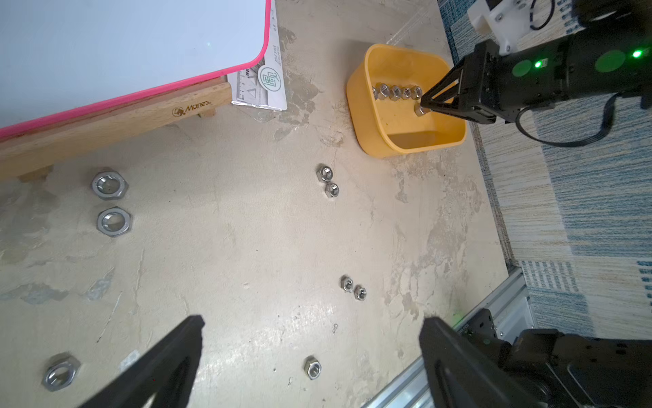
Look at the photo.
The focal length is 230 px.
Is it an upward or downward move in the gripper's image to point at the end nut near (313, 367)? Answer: down
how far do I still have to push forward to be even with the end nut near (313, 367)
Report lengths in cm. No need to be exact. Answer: 10
